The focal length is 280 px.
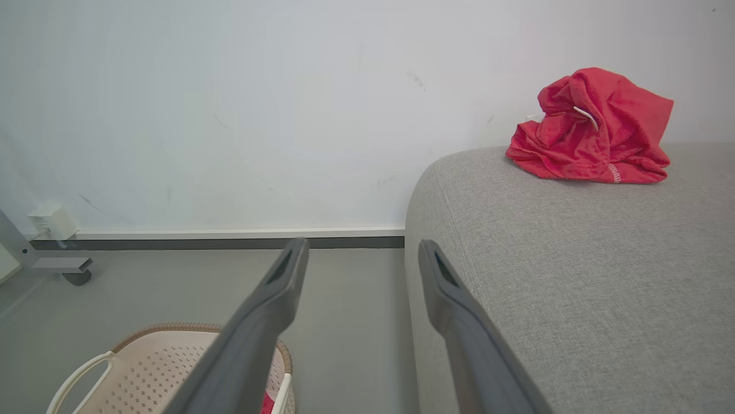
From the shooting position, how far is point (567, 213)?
281 millimetres

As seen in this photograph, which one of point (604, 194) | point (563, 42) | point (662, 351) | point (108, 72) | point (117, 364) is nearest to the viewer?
point (662, 351)

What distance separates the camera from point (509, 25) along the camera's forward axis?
481 millimetres

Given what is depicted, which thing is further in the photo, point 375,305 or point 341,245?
point 341,245

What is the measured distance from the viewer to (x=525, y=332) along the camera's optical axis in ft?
0.672

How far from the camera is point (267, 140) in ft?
2.081

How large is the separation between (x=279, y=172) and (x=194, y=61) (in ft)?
0.901

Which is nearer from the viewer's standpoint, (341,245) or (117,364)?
(117,364)

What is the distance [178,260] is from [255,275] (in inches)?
10.54

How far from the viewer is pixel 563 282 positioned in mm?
222

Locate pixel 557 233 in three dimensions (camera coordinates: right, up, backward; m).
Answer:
(0.187, -0.004, -0.263)

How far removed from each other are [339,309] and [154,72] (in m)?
0.642

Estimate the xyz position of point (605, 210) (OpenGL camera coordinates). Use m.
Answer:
(0.246, 0.019, -0.272)

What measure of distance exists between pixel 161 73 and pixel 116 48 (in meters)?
0.094

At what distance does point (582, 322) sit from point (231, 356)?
0.763 feet

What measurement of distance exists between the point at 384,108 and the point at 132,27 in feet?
1.693

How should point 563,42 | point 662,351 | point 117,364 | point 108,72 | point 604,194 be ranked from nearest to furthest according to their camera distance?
point 662,351 → point 604,194 → point 117,364 → point 563,42 → point 108,72

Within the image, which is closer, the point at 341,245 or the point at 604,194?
the point at 604,194

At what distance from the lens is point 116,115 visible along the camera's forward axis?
2.016 feet

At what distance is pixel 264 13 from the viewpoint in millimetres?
493

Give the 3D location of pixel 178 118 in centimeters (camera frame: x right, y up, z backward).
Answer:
(-41.6, 24.7, -61.4)

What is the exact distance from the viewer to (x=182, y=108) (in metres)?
0.602

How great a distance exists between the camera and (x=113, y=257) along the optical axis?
83.2 centimetres
